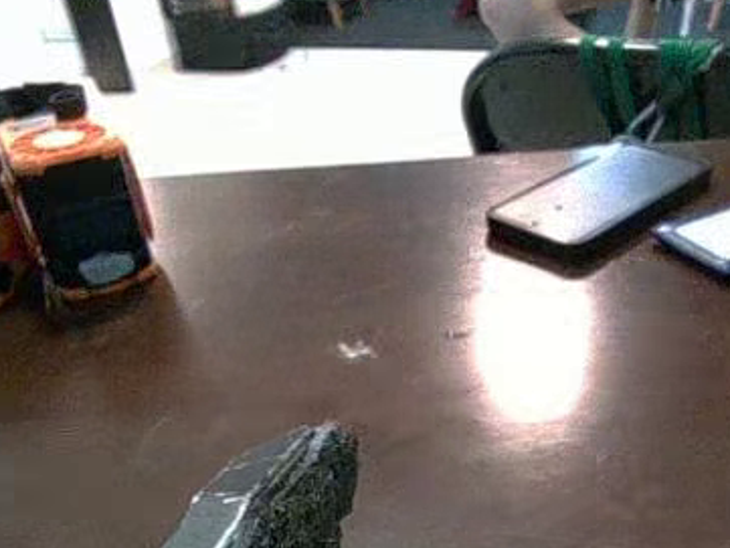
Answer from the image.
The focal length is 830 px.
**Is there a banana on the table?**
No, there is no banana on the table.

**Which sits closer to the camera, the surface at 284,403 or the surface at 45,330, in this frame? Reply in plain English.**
The surface at 284,403 and the surface at 45,330 differ in depth, and the closer of them is the surface at 284,403.

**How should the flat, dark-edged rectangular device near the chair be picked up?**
Grip it gently by its long side edges and avoid pressing on its shiny top face.

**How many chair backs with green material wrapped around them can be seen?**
There is one chair back with green material on it.

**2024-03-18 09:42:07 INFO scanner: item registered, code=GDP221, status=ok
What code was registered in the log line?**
GDP221

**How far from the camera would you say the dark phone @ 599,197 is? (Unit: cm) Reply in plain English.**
The estimated depth of the dark phone @ 599,197 from the camera is 54 centimeters.

